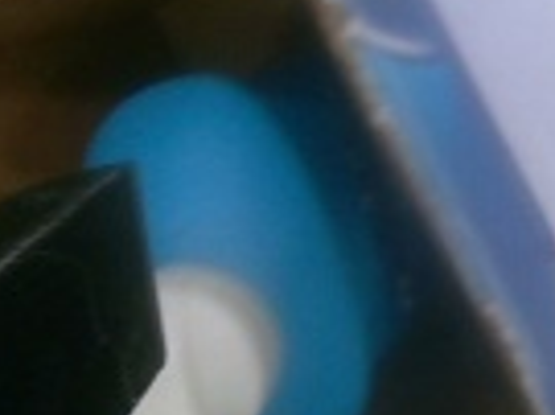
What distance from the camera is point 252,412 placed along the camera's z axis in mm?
160

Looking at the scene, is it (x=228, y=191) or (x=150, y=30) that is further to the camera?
(x=150, y=30)

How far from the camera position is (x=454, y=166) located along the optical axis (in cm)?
20.4

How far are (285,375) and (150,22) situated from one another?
0.197m

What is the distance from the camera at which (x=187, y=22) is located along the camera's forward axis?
0.341 metres

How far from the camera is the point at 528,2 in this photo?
0.311 m

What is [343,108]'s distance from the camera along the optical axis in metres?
0.226

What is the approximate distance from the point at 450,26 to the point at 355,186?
137 mm

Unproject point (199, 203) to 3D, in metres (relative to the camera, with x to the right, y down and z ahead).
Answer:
(-0.013, -0.001, 0.172)

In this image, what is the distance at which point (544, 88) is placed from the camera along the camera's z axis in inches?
12.49

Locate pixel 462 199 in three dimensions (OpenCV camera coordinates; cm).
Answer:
(4.0, -0.2, 19.0)

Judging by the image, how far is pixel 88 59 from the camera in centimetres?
28.5

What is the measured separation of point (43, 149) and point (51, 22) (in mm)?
34

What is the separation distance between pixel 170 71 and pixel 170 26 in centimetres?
1.9

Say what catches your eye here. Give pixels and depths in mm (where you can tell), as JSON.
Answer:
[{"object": "box", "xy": [446, 133]}, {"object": "bottle", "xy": [244, 273], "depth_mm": 168}]

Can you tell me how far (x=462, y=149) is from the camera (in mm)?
225
